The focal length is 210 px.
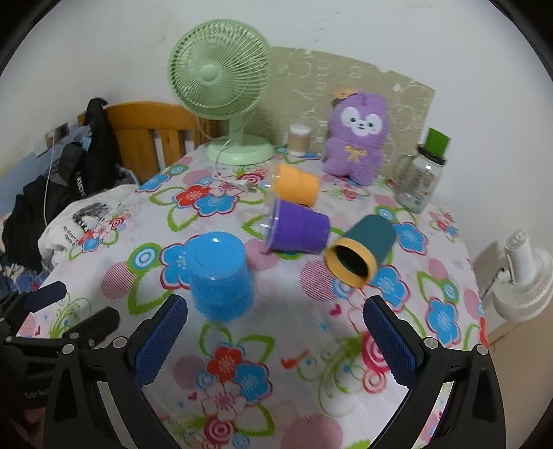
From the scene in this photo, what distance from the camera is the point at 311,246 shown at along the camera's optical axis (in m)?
0.261

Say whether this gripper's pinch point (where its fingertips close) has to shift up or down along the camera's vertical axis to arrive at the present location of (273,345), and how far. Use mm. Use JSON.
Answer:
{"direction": "down", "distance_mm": 74}

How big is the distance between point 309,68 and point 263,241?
0.439 meters

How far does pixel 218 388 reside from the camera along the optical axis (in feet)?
0.516

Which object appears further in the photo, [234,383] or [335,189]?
[335,189]

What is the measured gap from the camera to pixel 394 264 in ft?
0.940

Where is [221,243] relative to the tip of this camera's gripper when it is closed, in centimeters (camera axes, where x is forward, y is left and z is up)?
(5.0, 4.7, 3.0)

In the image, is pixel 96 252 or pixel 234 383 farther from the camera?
pixel 96 252

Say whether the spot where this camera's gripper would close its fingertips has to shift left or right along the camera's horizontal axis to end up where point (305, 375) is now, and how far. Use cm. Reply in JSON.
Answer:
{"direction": "right", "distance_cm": 2.9}

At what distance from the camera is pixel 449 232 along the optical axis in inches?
14.48

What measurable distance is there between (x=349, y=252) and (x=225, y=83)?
0.350 meters

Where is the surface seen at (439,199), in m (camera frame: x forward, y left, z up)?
(0.474, -0.475, 0.105)

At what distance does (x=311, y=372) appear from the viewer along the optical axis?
0.177 metres

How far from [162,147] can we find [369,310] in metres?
0.810

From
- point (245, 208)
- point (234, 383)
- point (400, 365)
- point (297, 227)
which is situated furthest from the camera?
point (245, 208)

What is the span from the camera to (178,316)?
0.314ft

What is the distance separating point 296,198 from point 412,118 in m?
0.385

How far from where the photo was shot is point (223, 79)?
0.292 meters

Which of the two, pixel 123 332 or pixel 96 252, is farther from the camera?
pixel 96 252

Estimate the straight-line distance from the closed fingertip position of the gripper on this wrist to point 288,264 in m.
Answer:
0.144

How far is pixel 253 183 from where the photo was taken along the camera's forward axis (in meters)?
0.404

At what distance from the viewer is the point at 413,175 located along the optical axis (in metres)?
0.359

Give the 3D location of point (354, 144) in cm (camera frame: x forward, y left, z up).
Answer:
(39.9, -16.9, 19.5)

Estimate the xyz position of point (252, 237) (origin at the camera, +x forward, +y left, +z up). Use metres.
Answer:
(0.300, 0.032, -0.001)

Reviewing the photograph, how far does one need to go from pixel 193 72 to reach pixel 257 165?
9.97 inches

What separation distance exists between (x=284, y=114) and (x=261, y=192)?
0.897 feet

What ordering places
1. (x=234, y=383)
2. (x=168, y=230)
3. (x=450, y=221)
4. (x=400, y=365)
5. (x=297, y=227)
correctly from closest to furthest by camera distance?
(x=400, y=365) → (x=234, y=383) → (x=297, y=227) → (x=168, y=230) → (x=450, y=221)
